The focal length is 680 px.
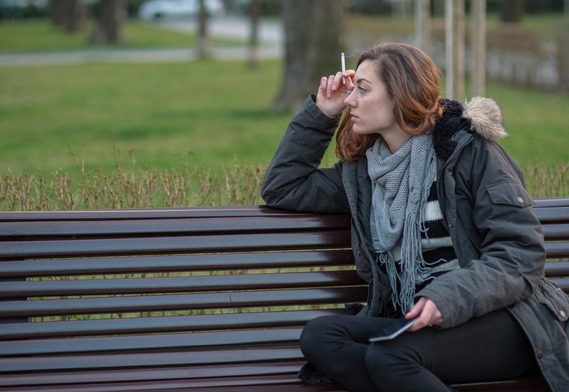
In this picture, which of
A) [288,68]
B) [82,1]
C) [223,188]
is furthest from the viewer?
[82,1]

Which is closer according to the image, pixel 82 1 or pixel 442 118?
pixel 442 118

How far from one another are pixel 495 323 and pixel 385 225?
544 millimetres

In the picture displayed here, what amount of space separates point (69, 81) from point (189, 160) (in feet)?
32.7

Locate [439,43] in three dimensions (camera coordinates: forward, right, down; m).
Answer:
(18.00, 4.07, -4.01)

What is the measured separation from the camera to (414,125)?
103 inches

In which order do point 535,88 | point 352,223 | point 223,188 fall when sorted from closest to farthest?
point 352,223, point 223,188, point 535,88

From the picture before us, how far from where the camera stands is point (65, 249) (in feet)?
9.00

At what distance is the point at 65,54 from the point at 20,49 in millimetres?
3998

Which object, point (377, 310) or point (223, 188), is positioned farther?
point (223, 188)

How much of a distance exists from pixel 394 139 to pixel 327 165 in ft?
4.10

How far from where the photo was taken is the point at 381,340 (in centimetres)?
230

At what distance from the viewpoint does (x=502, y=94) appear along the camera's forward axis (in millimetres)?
13977

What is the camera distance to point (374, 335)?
8.38ft

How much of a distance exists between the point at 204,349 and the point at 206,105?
1017 centimetres

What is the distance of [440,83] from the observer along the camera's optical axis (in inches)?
104

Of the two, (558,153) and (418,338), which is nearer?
(418,338)

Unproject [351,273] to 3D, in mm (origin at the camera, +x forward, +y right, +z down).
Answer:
(2852, 279, 322)

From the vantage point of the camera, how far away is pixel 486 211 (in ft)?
7.83

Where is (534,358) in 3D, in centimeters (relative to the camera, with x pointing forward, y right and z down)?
(241, 88, 57)

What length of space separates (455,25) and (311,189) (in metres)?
5.18

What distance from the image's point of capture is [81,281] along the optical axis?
2744 millimetres

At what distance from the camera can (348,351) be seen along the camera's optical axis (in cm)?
244
